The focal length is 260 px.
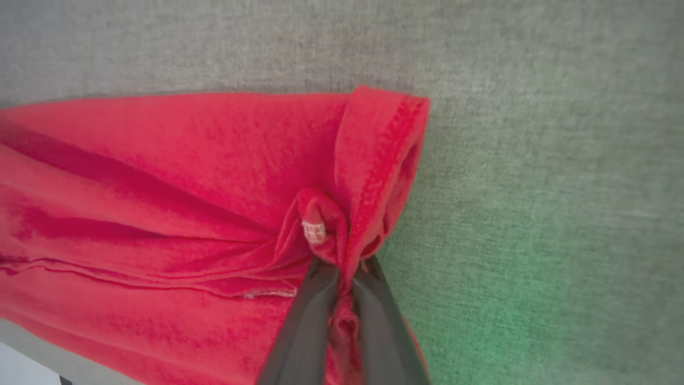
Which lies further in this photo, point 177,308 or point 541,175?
point 177,308

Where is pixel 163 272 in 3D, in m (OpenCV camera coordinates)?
(-0.068, 0.032, 0.101)

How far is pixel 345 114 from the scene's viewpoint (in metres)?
0.070

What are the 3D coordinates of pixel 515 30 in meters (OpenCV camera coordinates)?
(0.046, -0.042, 0.067)

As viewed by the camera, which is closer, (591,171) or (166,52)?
(591,171)

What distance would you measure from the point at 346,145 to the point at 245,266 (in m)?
0.056

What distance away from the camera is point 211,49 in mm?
89

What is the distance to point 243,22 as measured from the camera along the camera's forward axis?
0.085 metres

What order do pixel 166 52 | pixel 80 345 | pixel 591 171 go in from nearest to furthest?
pixel 591 171 → pixel 166 52 → pixel 80 345

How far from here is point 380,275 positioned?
0.075 metres

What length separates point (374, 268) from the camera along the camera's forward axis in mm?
77

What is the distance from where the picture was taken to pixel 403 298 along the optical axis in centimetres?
8.8

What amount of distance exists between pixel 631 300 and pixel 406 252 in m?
0.065

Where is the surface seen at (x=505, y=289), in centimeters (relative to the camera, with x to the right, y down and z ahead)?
(5.1, 3.0, 8.0)

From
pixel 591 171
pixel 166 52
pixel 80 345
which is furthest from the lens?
pixel 80 345

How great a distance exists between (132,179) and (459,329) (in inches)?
5.15

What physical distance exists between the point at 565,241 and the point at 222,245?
110 millimetres

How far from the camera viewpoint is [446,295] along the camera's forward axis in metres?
0.084

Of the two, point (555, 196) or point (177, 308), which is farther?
point (177, 308)

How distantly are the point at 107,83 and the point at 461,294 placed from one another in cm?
15.5

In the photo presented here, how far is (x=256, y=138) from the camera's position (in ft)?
0.271

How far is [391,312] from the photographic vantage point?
6.2cm

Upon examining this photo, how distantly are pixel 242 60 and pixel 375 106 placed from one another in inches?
2.01
